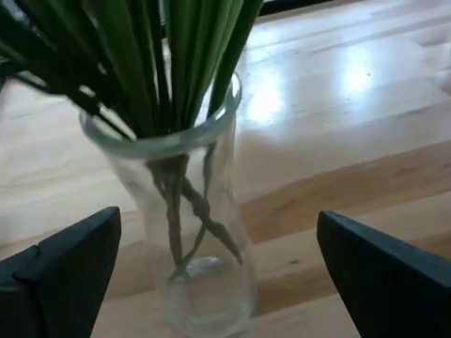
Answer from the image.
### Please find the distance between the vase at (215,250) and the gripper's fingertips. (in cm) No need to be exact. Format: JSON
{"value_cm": 10}

